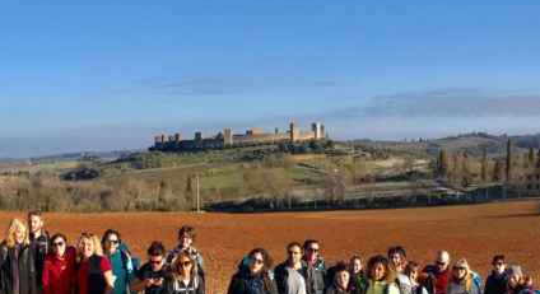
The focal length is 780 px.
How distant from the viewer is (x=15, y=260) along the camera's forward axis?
1023cm

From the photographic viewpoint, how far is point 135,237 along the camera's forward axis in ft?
177

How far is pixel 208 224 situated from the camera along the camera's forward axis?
7183cm

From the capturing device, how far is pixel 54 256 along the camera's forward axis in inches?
409

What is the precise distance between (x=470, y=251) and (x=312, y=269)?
45.2 metres

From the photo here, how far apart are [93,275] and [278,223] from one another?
6980cm

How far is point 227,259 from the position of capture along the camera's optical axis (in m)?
38.6

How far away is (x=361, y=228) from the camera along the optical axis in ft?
246

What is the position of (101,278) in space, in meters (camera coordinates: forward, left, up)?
(10.00, 1.97, -1.57)

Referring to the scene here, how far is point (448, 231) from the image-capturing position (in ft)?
240

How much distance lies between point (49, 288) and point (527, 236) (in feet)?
198

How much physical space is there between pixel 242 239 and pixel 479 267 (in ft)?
67.9

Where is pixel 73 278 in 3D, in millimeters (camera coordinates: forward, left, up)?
(10347, 2372, -1617)

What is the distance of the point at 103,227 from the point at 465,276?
52598 mm

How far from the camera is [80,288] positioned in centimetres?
1017

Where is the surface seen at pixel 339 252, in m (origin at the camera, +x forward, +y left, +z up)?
(52.96, -4.76, -7.12)

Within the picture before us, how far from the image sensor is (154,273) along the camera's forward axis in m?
9.64

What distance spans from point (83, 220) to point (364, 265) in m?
58.5
